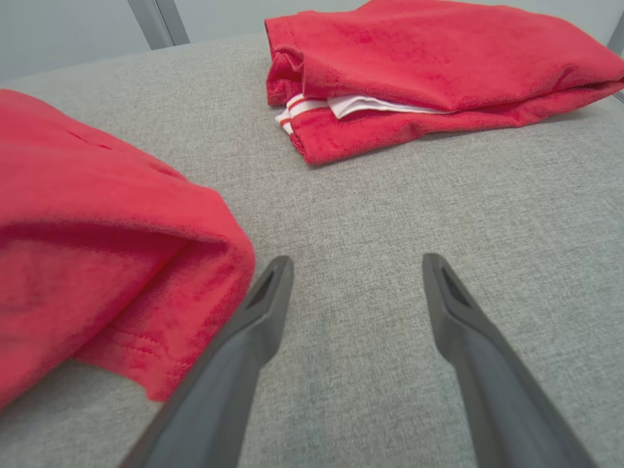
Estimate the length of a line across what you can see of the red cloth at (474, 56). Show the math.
Actual size ~ 20.4 cm
Opposite edges: (268, 96), (588, 35)
Size in the image = sqrt((588 - 268)**2 + (96 - 35)**2) = 326 px
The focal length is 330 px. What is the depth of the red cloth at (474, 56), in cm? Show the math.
Distance from the camera = focal length * actual size / size in the image = 330 * 20.4 / 326 = 20.7 cm
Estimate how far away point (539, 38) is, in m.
0.198
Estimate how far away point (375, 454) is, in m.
0.105
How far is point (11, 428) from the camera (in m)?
0.108
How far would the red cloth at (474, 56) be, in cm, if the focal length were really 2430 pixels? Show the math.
Distance from the camera = focal length * actual size / size in the image = 2430 * 20.4 / 326 = 152.1 cm
